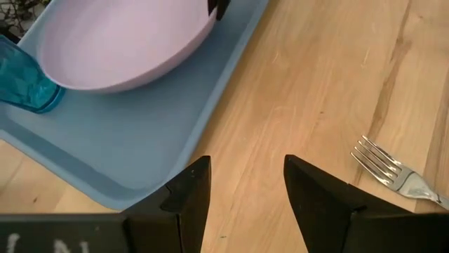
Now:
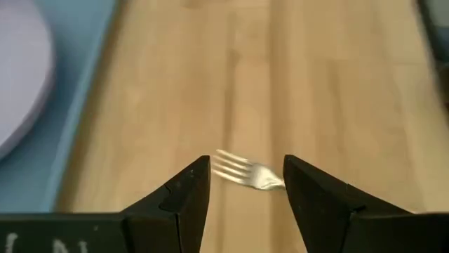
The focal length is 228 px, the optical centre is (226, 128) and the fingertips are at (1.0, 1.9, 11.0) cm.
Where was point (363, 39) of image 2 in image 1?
out of view
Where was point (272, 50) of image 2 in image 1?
out of view
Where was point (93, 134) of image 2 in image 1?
[237, 89]
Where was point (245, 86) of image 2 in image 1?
[411, 78]
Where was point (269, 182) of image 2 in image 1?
[419, 193]
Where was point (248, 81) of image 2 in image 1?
[415, 73]
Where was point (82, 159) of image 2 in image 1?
[223, 108]
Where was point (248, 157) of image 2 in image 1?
[397, 157]
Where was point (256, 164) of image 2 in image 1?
[406, 168]
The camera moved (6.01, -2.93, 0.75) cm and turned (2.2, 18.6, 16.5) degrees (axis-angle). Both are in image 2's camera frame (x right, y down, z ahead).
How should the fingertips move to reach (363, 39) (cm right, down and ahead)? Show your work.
Match in image 1: out of view, so can't triangulate
Estimated depth ≈ 27.8 cm
Right of the camera ≈ 16.9 cm
Down from the camera ≈ -11.1 cm
Offset = (right, down, depth) − fingertips = (16.9, -11.1, 27.8) − (1.0, 1.9, 11.0) = (15.9, -13.0, 16.8) cm
Between the fingers? no
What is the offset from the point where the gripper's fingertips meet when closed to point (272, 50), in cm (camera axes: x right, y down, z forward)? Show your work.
Match in image 1: out of view, so can't triangulate
Estimated depth ≈ 27.5 cm
Right of the camera = (x − centre x) × depth / focal length = (272 − 226) × 27.5 / 228 = 5.5 cm
Down from the camera = (y − centre y) × depth / focal length = (50 − 128) × 27.5 / 228 = -9.4 cm
Offset = (right, down, depth) − fingertips = (5.5, -9.4, 27.5) − (1.0, 1.9, 11.0) = (4.5, -11.3, 16.5) cm
Between the fingers? no
